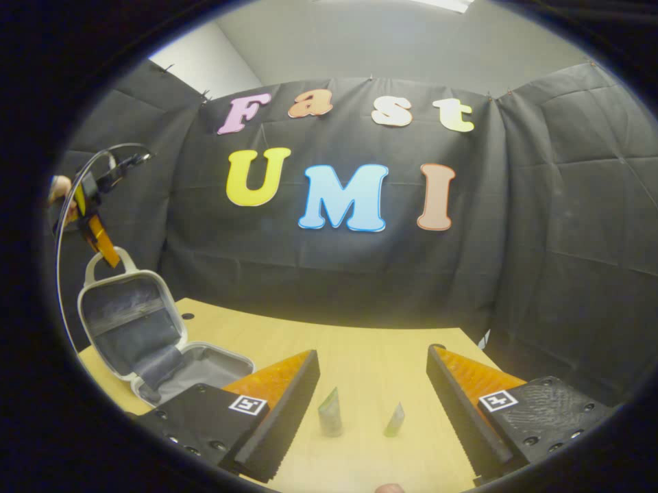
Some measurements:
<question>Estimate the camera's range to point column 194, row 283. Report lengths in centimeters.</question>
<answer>93.4cm</answer>
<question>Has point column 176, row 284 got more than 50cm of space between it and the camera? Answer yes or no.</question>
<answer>Yes</answer>
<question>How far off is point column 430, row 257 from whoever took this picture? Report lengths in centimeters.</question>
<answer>78.4cm</answer>
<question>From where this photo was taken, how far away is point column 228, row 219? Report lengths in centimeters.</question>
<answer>88.9cm</answer>
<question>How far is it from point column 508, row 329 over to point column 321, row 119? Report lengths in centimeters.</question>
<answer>125.5cm</answer>
